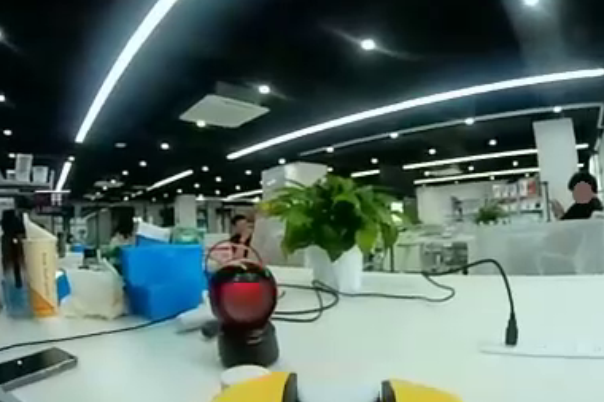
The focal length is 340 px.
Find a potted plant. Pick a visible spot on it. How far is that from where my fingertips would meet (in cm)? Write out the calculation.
Where the fingertips would meet: pixel (377, 352), depth ≈ 12.8 cm
Potted plant: pixel (337, 218), depth ≈ 83.0 cm
Ahead = object depth - fingertip depth = 83.0 - 12.8 = 70.2 cm
Right of the fingertips ≈ -4.1 cm
Down from the fingertips ≈ -4.8 cm
Total distance = √(ahead² + right² + down²) = √(70.2² + (-4.1)² + (-4.8)²) = 70.5 cm
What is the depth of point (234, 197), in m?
5.043
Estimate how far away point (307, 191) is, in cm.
86.4
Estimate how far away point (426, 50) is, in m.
3.121
